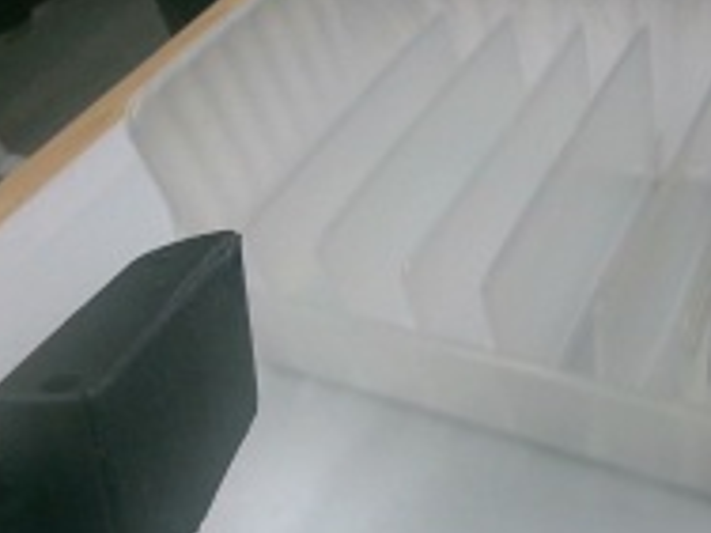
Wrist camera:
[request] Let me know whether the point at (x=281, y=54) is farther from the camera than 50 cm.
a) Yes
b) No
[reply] b
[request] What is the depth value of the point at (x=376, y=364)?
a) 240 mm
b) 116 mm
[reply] a
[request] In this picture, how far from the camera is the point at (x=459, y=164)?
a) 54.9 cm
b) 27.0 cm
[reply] b
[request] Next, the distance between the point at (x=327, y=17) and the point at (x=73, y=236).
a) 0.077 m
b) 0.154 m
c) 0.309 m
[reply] b
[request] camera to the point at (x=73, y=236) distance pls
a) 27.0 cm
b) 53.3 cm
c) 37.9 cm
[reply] c
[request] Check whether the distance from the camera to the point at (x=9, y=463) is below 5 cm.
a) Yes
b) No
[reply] b
